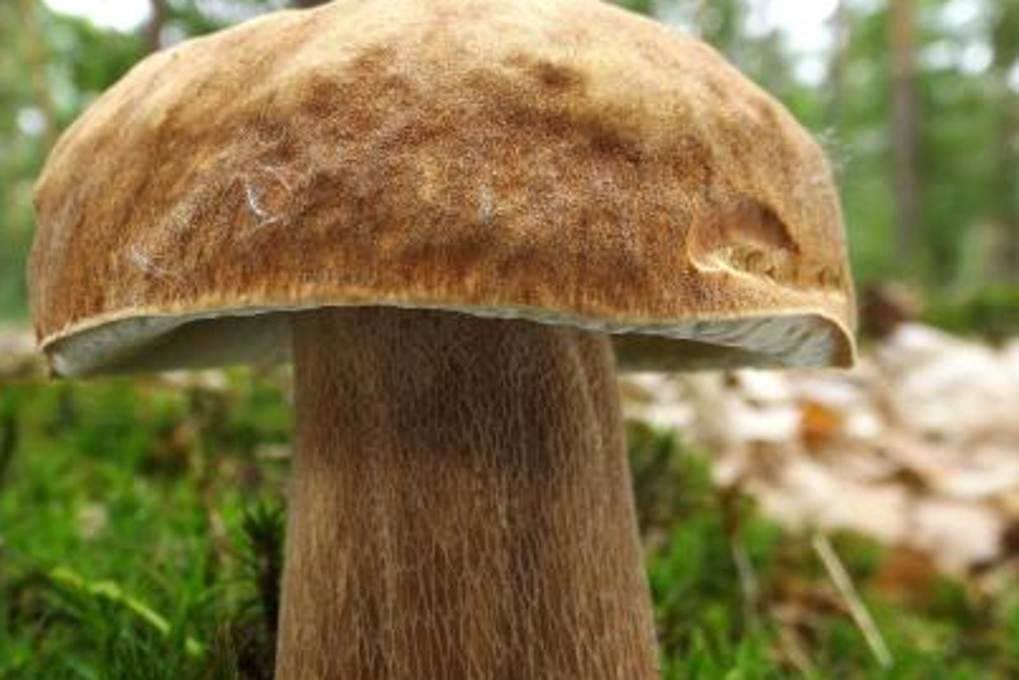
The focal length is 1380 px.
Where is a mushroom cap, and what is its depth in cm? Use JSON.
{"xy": [441, 190], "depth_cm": 16.2}
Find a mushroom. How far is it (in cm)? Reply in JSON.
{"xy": [456, 410], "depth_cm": 19.9}
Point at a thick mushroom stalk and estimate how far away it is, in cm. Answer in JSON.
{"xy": [463, 633], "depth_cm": 19.5}
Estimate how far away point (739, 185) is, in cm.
17.7
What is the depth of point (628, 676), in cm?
20.4
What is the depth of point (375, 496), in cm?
19.9
